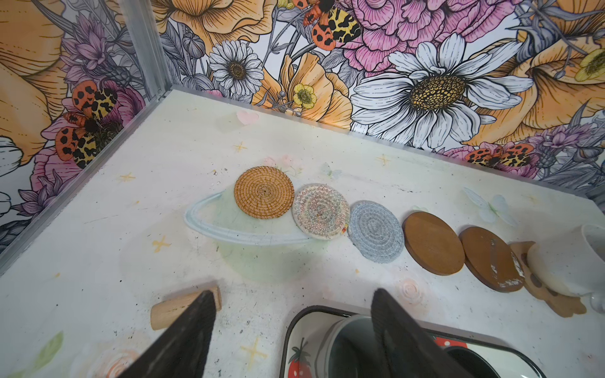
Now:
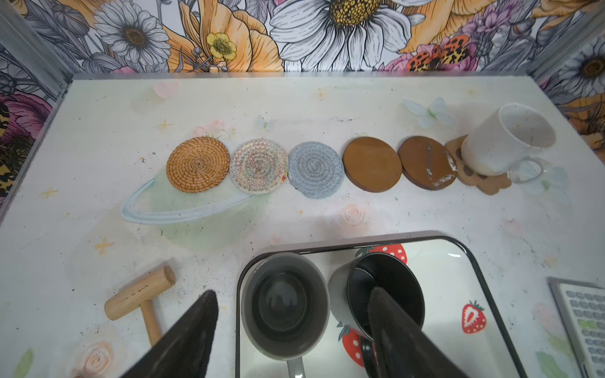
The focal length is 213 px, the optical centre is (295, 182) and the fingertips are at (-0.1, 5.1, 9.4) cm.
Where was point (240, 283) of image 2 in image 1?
[289, 332]
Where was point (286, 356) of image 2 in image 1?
out of view
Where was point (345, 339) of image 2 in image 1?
out of view
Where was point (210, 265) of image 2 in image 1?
[258, 300]
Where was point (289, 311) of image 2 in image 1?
out of view
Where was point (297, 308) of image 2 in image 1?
out of view
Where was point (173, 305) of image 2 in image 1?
[213, 334]
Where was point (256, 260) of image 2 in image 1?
[307, 311]
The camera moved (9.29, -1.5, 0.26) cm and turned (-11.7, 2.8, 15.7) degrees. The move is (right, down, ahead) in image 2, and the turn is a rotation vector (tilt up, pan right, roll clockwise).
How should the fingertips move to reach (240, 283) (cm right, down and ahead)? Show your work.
Same point in image 1: (289, 332)
Lens distortion: small
Corrected for the turn = (289, 332) rotated by (11.7, -2.8, -15.7) degrees = (311, 273)
Shift in x = 311 - 240 = 71 px
Pixels from centre = 311 - 295 = 16 px
Depth = (focal length × move right - pixels from centre × move ahead) / shift = (213 × 9.29 - 16 × 0.26) / 71 = (1978.77 - 4.16) / 71 = 1974.61 / 71 = 27.8 cm
Right of the camera ≈ -7.2 cm
Down from the camera ≈ 12.4 cm
Offset = (right, down, depth) - fingertips = (-7.2, 12.4, 27.8) - (-0.1, 5.1, 9.4) = (-7.1, 7.3, 18.4) cm
Between the fingers? no
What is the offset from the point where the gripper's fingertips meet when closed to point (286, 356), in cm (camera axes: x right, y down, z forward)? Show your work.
Same point in image 1: out of view, so can't triangulate
Depth ≈ 17.4 cm
Right of the camera ≈ -0.6 cm
Down from the camera ≈ 13.4 cm
Offset = (right, down, depth) - fingertips = (-0.6, 13.4, 17.4) - (-0.1, 5.1, 9.4) = (-0.5, 8.3, 8.0) cm
Between the fingers? no
